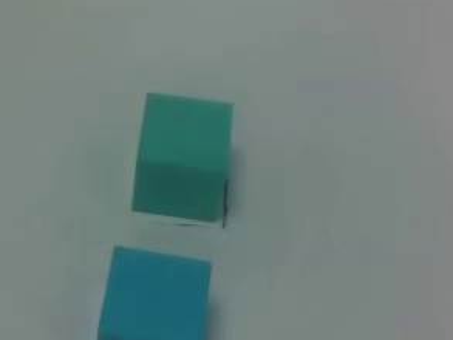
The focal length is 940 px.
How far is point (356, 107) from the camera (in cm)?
49.5
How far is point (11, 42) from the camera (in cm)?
51.3
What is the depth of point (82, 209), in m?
0.45
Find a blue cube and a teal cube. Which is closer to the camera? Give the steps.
Blue cube: pixel (152, 319), depth ≈ 36.3 cm
Teal cube: pixel (183, 155), depth ≈ 41.4 cm
Depths: 36.3 < 41.4
Closer to the camera: blue cube
